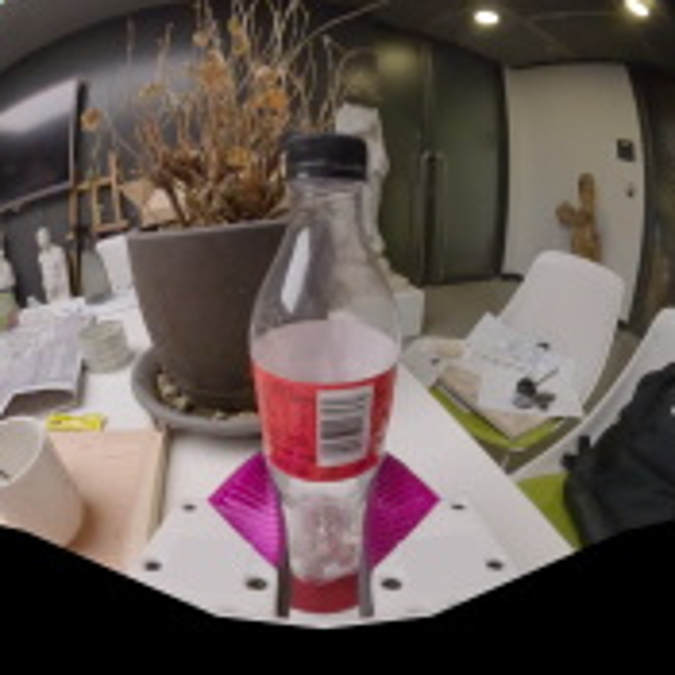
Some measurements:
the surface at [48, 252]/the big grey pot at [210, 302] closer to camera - the big grey pot at [210, 302]
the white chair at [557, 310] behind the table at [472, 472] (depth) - 63.5 centimeters
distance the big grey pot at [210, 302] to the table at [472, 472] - 27.2 centimeters
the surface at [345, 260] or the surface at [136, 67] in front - the surface at [345, 260]
